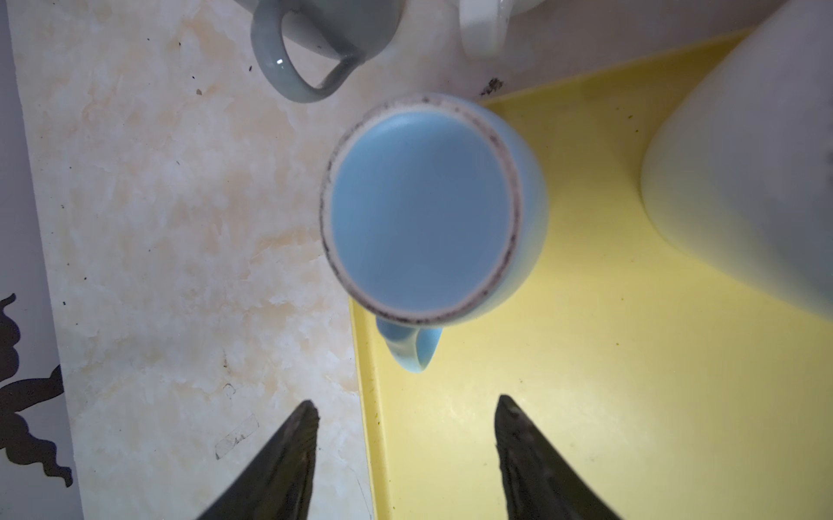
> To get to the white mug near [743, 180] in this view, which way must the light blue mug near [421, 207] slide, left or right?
right
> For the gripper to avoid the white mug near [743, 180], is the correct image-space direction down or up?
down
